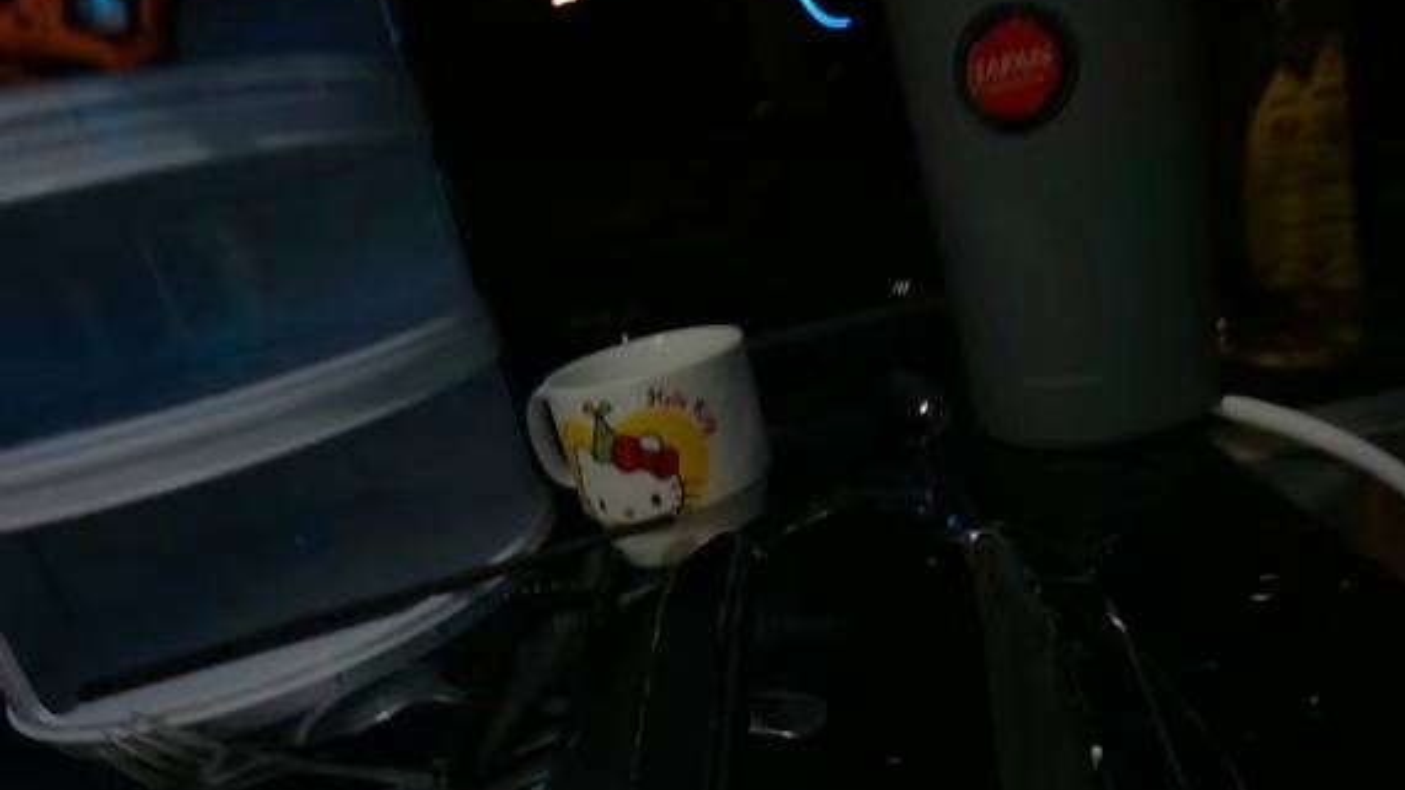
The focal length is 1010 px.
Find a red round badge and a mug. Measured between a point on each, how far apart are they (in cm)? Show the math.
Red round badge: at (1014, 72), depth: about 38.6 cm
Mug: at (648, 424), depth: about 39.6 cm
Gap across the image: about 19.7 cm
Depth gap = 39.6 - 38.6 = 1.0 cm
Distance = sqrt(gap across the image^2 + depth gap^2) = sqrt(19.7^2 + 1.0^2) = 19.7 cm
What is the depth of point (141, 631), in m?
0.385
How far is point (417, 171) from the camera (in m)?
0.452
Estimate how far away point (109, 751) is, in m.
0.364
